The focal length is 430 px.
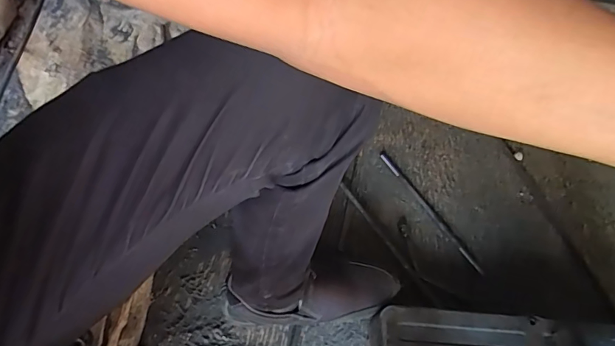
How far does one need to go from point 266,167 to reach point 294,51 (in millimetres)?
94

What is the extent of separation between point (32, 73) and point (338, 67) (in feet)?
3.145

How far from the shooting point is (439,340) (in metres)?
0.600

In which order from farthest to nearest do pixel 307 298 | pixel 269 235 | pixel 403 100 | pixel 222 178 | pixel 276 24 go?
pixel 307 298 → pixel 269 235 → pixel 222 178 → pixel 403 100 → pixel 276 24

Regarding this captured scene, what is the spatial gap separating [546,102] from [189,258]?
627 millimetres

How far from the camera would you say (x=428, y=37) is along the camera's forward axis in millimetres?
198

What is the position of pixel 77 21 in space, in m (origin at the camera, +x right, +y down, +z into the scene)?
(-0.569, -0.374, 1.055)

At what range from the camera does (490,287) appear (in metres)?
0.711

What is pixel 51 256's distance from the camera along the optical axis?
294mm

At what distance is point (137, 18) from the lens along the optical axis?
1075mm

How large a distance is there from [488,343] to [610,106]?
50.0 cm

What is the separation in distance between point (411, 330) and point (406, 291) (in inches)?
3.80

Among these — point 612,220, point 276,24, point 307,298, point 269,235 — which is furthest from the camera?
point 612,220

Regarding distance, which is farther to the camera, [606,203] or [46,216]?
[606,203]

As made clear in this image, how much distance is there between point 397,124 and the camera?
3.037 ft

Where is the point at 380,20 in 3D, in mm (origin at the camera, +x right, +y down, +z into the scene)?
(34, -71, 199)

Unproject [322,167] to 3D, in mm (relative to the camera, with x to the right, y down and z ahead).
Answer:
(11, -4, 323)

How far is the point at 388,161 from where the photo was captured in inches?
34.01

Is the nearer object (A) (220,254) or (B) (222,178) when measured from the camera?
(B) (222,178)

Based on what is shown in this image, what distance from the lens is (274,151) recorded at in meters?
0.280

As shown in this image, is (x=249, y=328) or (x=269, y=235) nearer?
(x=269, y=235)

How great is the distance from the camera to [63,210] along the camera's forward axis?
0.960 ft

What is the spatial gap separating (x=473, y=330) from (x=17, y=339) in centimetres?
54.9
